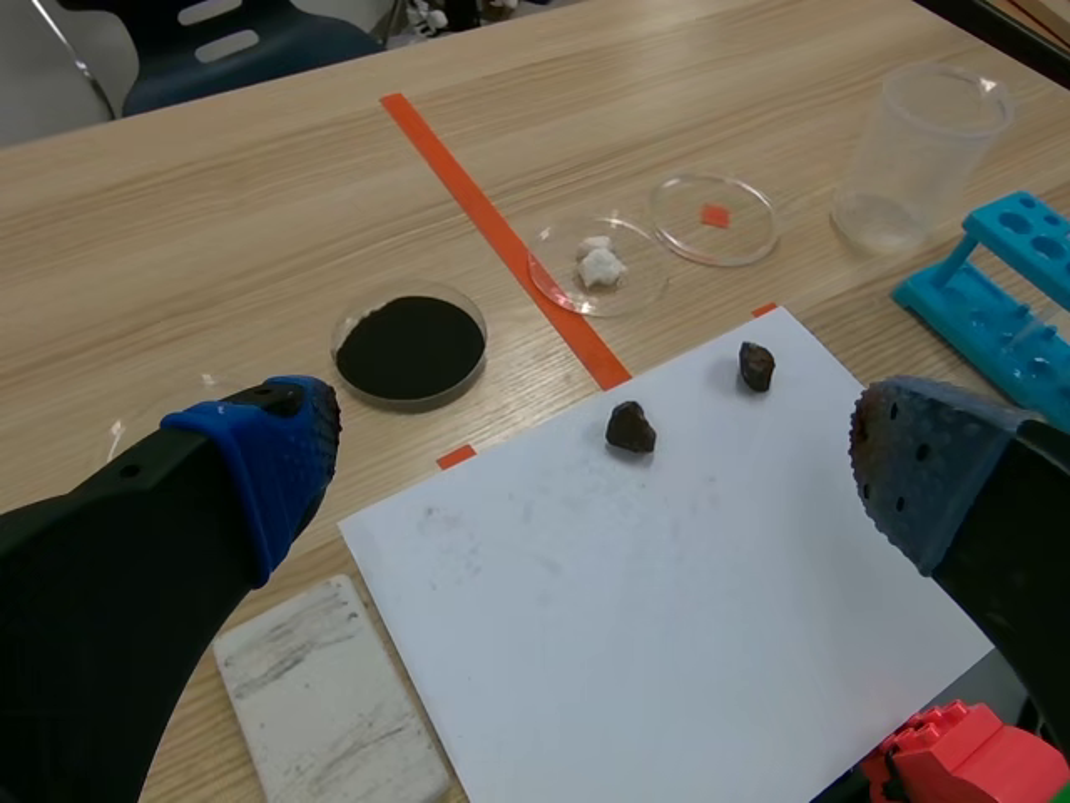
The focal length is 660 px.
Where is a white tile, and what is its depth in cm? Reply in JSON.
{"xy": [326, 703], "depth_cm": 26.5}
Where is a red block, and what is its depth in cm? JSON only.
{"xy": [970, 762], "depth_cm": 23.4}
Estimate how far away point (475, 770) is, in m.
0.26
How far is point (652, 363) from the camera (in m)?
0.39
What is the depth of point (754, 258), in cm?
43.8
